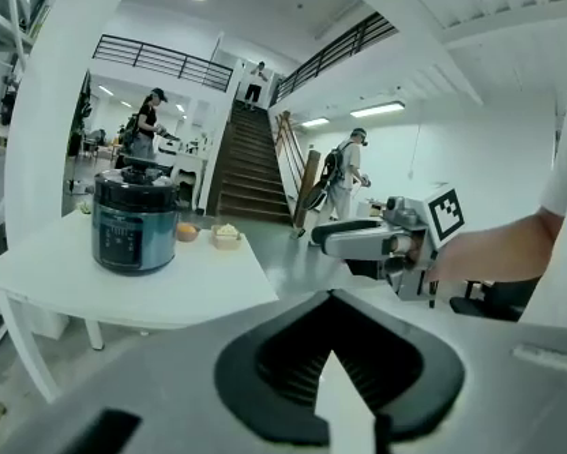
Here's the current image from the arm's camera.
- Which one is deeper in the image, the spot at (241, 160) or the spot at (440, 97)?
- the spot at (241, 160)
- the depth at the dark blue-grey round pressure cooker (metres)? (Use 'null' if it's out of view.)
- 0.47 m
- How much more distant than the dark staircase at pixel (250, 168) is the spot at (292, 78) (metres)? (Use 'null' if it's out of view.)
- 1.09 m
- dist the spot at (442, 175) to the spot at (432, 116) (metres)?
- 1.01 m
